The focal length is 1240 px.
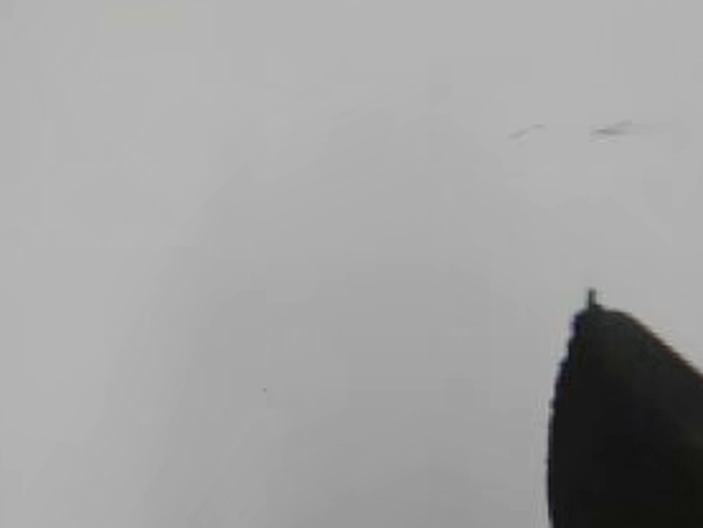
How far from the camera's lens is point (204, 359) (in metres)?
0.345

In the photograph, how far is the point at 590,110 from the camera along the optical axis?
396 millimetres

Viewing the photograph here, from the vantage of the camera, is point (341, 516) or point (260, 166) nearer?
point (341, 516)

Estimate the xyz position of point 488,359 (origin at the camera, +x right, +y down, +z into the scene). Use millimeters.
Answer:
(38, 26, 353)

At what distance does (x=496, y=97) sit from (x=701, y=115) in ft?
0.213

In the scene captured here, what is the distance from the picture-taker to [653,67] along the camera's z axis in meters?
0.407

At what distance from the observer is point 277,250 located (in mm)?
363

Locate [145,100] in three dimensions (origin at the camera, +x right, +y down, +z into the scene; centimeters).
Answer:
(-6.4, -5.1, 38.3)

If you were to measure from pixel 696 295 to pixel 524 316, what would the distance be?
2.02 inches

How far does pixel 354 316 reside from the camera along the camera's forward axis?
1.166 feet

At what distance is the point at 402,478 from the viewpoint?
0.335 metres

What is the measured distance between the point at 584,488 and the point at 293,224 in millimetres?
257

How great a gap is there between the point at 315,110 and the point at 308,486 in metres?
0.120

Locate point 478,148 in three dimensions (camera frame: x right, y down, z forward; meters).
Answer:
(0.039, -0.036, 0.386)

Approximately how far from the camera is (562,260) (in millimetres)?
371

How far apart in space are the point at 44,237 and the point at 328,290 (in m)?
0.084

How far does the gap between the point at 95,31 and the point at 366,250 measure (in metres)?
0.116

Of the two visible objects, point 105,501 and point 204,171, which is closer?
point 105,501

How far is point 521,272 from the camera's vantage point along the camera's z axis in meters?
0.367

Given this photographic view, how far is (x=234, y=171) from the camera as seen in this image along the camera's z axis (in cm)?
37.4

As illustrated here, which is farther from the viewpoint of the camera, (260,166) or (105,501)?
(260,166)
